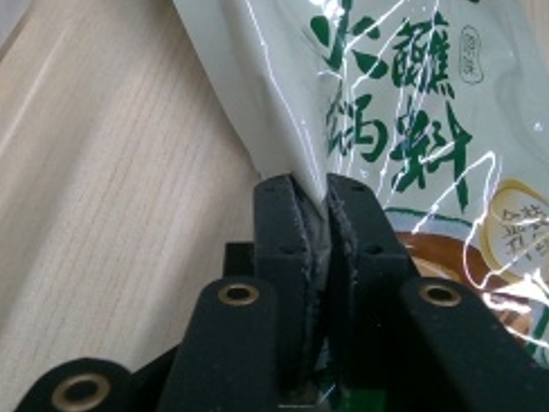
what is distance of the pouch at 397,86 to the camera
A rough figure will do.
Answer:
121 mm
Which is further into the scene, point 478,316 or point 226,206?
Answer:
point 226,206
Which sits further from the lens, point 203,39 or point 372,410?
Answer:
point 203,39
What's the distance to point 246,215 from the camera position? A rough figure will do.
Answer:
116 mm
In three-dimensional space, how far apart are point 444,169 and the pouch at 397,86? A rough figure will do.
Answer:
24 mm
How far from the camera would you say point 331,77 is? A rough figure will do.
Answer:
108 mm
Depth estimate for point 444,169, please. A rough figure will do.
Answer:
122 mm
